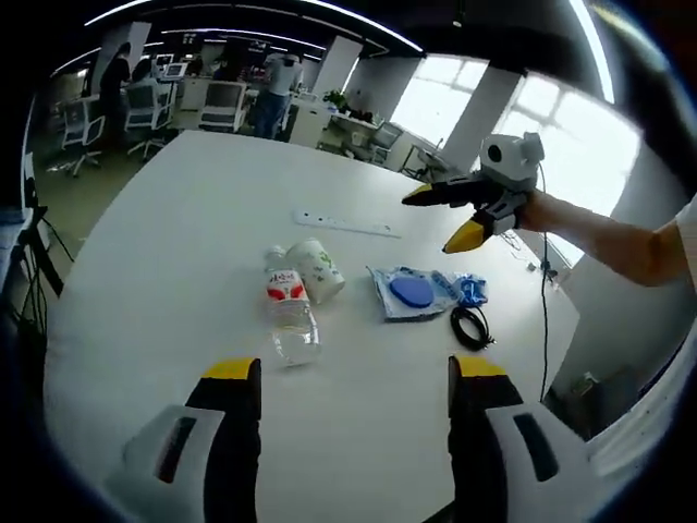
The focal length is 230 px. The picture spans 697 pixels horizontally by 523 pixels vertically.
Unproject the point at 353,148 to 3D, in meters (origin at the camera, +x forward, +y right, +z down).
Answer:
(2.999, -0.015, -1.573)

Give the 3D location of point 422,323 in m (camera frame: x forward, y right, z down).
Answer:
(0.399, 0.124, 0.117)

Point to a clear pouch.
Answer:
[408, 292]

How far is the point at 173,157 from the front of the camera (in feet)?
1.544

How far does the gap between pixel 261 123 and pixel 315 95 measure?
2031 mm

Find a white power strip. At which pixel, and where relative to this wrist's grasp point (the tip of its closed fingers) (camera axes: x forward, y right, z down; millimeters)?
[346,224], offset (420, -16, -133)

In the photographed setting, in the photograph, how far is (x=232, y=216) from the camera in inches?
15.84

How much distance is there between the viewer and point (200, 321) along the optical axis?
0.235 meters

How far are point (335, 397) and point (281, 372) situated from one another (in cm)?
7.2

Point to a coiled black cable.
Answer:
(471,326)

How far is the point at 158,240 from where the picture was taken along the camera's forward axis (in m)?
0.281

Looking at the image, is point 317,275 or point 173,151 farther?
point 173,151

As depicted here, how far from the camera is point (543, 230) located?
24.2 centimetres

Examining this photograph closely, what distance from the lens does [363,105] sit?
493.8cm

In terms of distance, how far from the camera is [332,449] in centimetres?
18.8

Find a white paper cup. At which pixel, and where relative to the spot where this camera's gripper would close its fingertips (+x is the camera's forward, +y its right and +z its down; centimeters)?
(316, 269), offset (19.0, -5.0, -3.6)

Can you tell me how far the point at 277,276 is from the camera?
27.6cm

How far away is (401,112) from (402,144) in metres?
1.326

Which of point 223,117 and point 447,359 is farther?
point 223,117

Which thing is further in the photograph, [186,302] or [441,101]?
[441,101]

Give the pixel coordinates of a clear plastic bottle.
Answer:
(289, 305)

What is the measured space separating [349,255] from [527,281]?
0.950 meters
